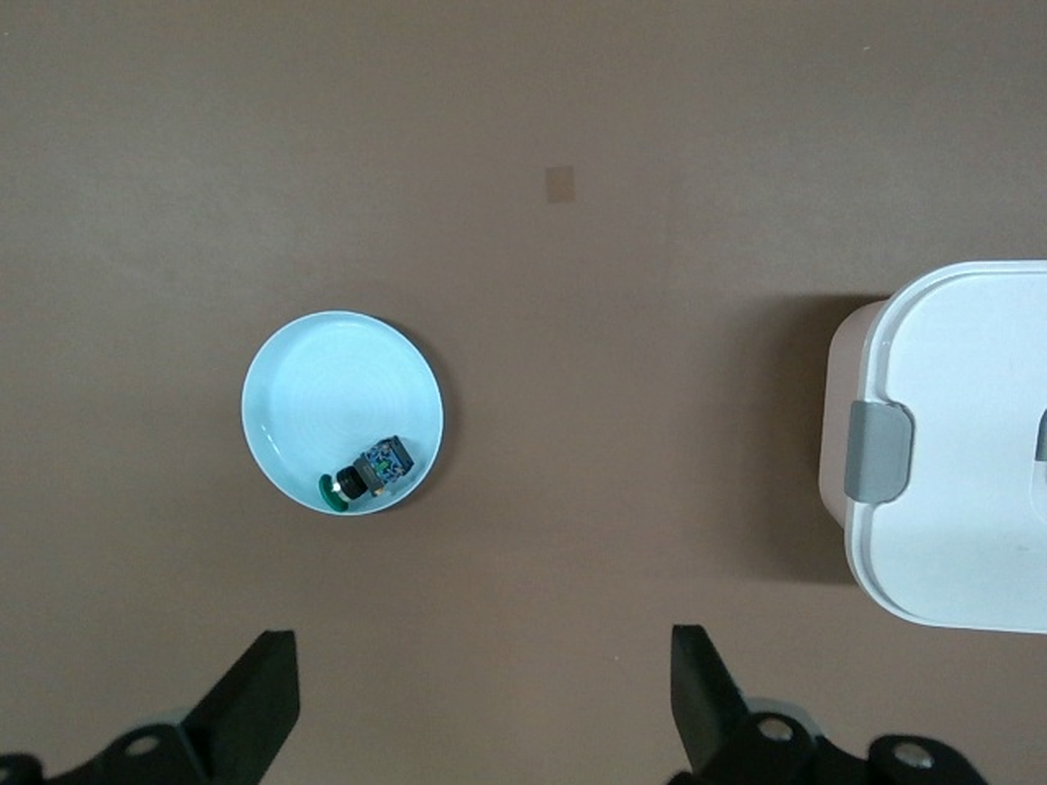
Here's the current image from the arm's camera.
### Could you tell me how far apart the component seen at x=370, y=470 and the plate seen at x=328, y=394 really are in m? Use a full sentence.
The plate lies at a distance from the component of about 0.085 m.

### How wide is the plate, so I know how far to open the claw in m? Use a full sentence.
The physical width of the plate comes out to 0.189 m.

